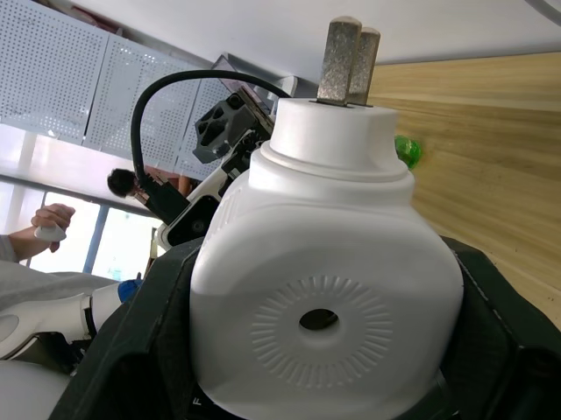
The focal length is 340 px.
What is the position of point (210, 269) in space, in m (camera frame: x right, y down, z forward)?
(-0.013, 0.012, 0.065)

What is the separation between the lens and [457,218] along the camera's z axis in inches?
14.27

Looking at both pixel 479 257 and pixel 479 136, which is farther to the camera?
pixel 479 136

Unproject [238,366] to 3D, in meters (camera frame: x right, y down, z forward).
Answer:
(-0.009, 0.034, 0.074)

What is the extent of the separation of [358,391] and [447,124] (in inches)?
16.24

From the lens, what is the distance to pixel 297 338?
7.3 cm

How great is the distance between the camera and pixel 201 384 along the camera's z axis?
0.074 m

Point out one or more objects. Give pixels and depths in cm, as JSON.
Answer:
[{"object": "heater", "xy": [324, 298], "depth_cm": 6.9}]

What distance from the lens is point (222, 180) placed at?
0.214 metres

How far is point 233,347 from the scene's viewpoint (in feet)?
0.235

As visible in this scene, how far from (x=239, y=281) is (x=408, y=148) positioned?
1.379 feet

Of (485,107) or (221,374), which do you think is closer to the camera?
(221,374)

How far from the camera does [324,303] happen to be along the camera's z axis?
0.228 ft

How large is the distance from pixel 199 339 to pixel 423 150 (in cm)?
43.3

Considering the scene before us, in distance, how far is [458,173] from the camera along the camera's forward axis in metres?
0.379

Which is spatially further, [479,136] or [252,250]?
[479,136]

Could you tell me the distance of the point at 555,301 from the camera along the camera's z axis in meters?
0.264
